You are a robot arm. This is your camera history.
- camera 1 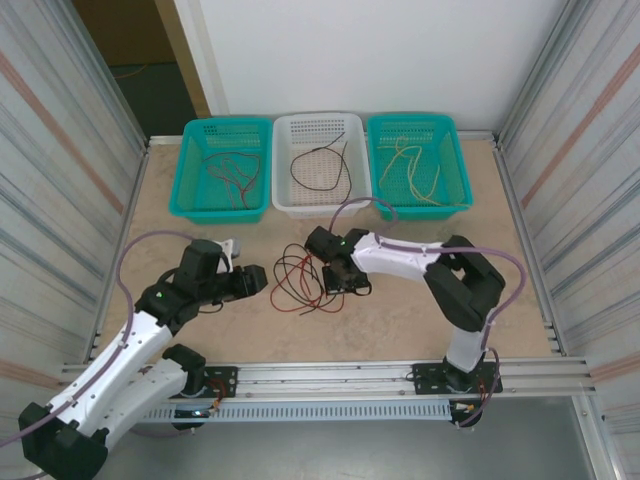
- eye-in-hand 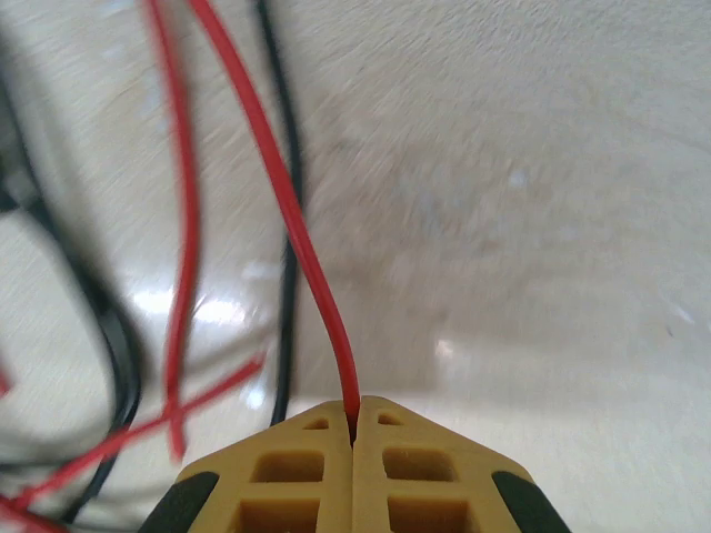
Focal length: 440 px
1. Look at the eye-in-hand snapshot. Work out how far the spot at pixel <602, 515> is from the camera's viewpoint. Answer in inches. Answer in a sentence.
Relative to the camera, the spot at pixel <602, 515> sits at a depth of 4.5 in.
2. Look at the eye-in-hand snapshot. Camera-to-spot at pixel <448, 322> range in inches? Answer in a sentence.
The estimated depth of the spot at pixel <448, 322> from the camera is 3.8 in.
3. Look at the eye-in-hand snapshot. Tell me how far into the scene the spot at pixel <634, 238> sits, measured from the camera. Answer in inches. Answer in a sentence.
The camera is separated from the spot at pixel <634, 238> by 3.5 in.
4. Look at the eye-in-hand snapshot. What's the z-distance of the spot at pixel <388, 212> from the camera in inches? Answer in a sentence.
Along the camera's viewing axis, the spot at pixel <388, 212> is 3.5 in out.
